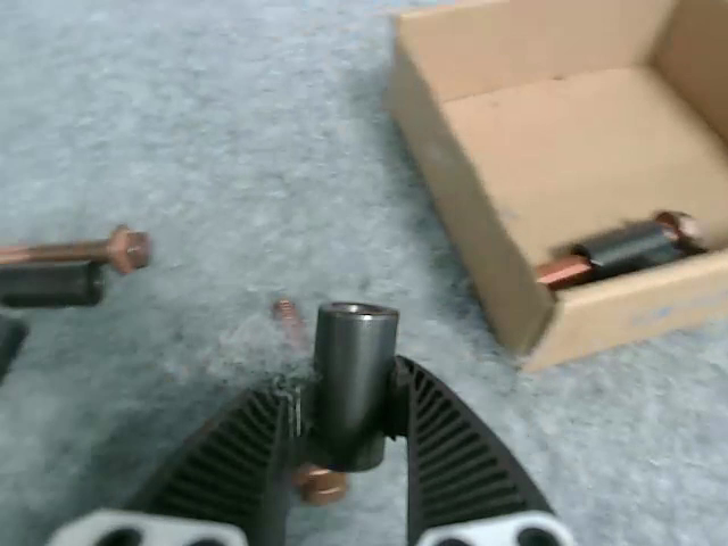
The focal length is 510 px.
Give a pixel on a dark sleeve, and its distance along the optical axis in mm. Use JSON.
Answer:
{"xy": [350, 369], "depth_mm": 119}

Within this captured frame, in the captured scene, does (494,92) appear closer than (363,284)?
No

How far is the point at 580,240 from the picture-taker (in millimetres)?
218

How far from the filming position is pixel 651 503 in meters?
0.16

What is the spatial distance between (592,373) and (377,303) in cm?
8.3

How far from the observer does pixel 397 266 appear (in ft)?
0.69

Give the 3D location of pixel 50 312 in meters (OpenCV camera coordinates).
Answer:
(-0.126, 0.015, 0.199)

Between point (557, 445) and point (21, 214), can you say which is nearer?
point (557, 445)

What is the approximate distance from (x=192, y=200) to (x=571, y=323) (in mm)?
167

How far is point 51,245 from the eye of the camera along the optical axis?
0.21 metres

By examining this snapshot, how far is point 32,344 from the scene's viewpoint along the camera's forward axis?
0.627 feet

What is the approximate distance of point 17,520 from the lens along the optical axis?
0.520ft

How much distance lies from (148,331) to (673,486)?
190 millimetres

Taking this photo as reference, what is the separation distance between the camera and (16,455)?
0.17m

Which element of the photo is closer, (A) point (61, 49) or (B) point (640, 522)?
(B) point (640, 522)

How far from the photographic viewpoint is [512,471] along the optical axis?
8.8 centimetres

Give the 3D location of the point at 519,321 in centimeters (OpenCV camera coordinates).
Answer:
(4.7, 1.6, 17.1)

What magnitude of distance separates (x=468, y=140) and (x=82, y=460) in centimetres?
20.6
